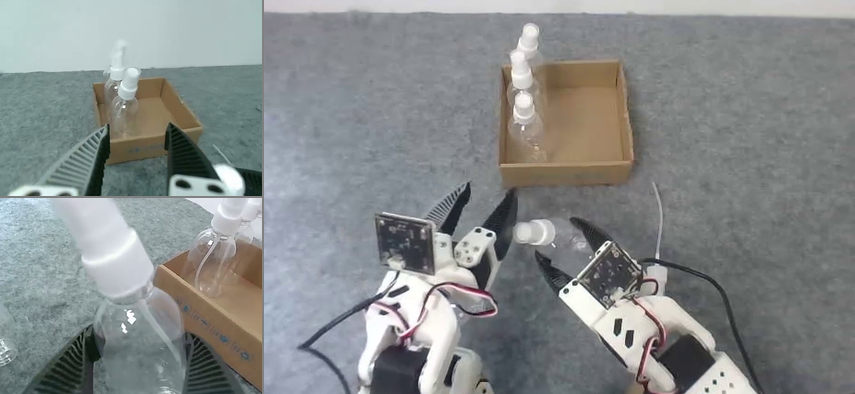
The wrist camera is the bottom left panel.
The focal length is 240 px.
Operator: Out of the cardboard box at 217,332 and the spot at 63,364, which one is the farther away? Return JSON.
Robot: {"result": "cardboard box at 217,332"}
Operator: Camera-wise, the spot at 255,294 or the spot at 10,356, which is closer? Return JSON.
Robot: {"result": "spot at 10,356"}
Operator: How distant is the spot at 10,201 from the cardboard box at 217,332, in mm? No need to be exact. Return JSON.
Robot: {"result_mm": 359}
